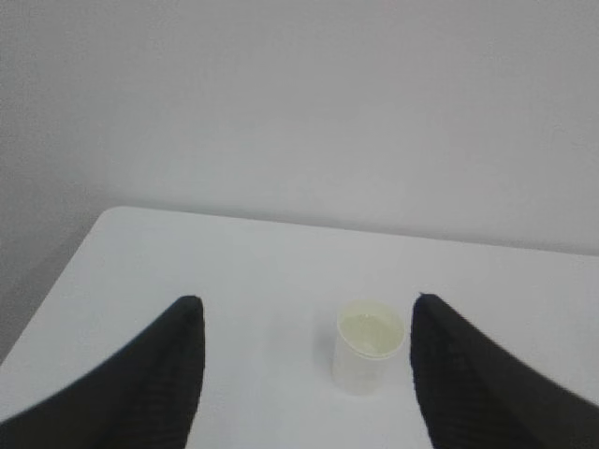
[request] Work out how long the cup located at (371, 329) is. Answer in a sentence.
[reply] The longest measurement of the cup located at (371, 329) is around 9.9 centimeters.
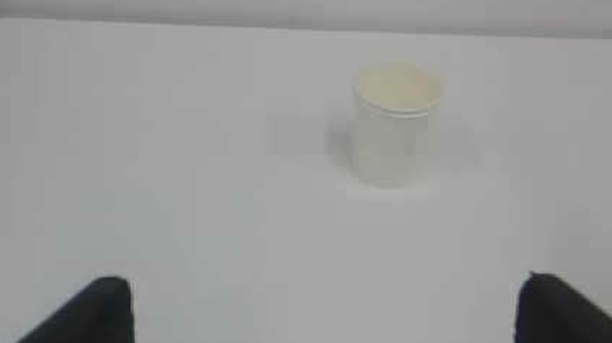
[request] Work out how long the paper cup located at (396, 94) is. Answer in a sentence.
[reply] The longest measurement of the paper cup located at (396, 94) is around 10.3 centimeters.
